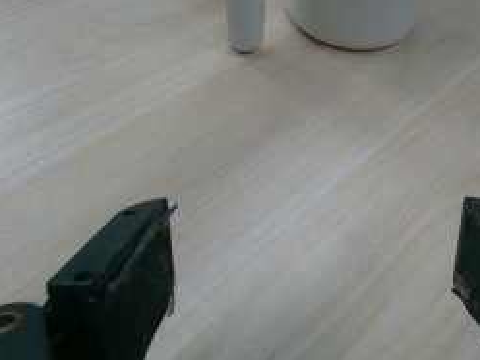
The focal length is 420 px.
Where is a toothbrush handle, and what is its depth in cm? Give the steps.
Position in the image: (246, 33)
Edges: (227, 7), (264, 7)
Span in pixels = 264 - 227 = 37 px
Physical span ~ 1.7 cm
Depth = focal length * physical span / span in pixels = 420 * 1.7 / 37 = 19.3 cm
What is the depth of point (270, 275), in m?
0.14
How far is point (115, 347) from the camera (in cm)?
6.8
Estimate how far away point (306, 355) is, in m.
0.13
